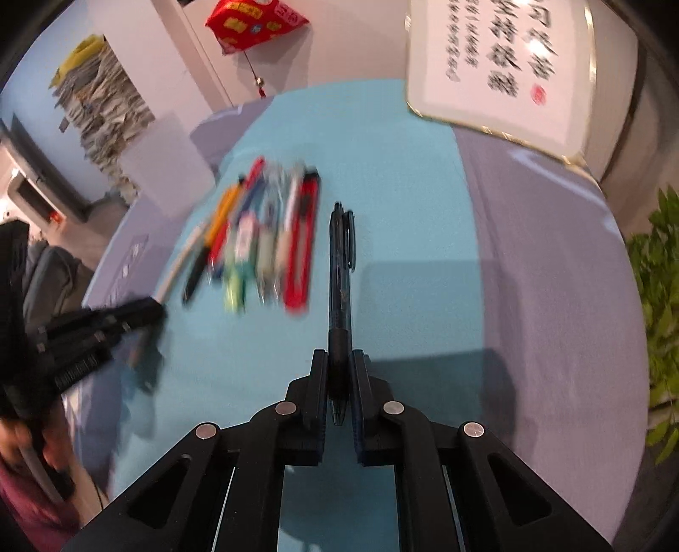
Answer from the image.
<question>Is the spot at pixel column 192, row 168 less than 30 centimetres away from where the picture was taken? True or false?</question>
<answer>true</answer>
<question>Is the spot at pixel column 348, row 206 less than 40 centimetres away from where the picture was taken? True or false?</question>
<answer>true</answer>
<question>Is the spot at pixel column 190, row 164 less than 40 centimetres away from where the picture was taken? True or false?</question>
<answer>true</answer>
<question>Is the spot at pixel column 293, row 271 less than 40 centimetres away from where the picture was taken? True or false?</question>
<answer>true</answer>
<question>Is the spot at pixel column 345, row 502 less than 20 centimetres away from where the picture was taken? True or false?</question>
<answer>true</answer>
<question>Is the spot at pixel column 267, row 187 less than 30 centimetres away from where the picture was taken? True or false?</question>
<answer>true</answer>
